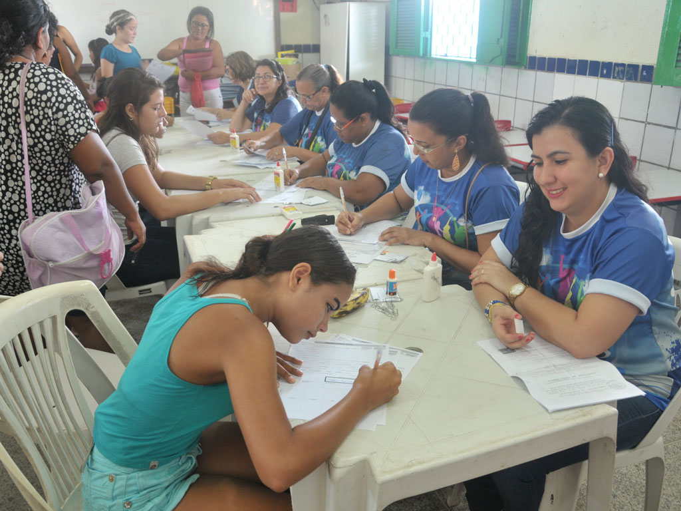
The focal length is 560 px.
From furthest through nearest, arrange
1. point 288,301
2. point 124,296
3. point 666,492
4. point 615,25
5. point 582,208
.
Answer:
point 615,25, point 124,296, point 666,492, point 582,208, point 288,301

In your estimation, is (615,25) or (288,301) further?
(615,25)

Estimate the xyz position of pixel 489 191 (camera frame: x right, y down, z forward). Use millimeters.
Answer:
(545, -234, 2035)

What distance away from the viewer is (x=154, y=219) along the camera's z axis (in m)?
3.47

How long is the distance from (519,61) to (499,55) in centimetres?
16

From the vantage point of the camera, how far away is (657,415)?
1.42 meters

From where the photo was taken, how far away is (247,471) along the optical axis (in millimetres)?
1453

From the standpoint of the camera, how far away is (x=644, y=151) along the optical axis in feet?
11.0

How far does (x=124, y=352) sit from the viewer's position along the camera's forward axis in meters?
1.59

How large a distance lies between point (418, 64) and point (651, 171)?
10.0 feet

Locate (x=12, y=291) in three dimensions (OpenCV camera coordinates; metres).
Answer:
(-1.21, 0.13, 2.06)

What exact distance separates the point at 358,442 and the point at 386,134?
2053mm

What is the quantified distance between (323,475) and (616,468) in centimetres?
82

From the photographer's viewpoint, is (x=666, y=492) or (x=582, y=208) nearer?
(x=582, y=208)

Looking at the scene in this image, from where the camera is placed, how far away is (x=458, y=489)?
6.10ft

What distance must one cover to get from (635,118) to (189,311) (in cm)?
316

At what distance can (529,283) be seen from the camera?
1.70 metres

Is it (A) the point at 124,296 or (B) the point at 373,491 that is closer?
(B) the point at 373,491

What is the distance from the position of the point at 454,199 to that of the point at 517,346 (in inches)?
34.2

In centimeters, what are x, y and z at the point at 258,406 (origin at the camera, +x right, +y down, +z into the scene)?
(-16, 29, 106)

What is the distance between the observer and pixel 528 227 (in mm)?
1659

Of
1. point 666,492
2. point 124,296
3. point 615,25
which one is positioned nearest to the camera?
point 666,492

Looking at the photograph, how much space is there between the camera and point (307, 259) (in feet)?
4.15
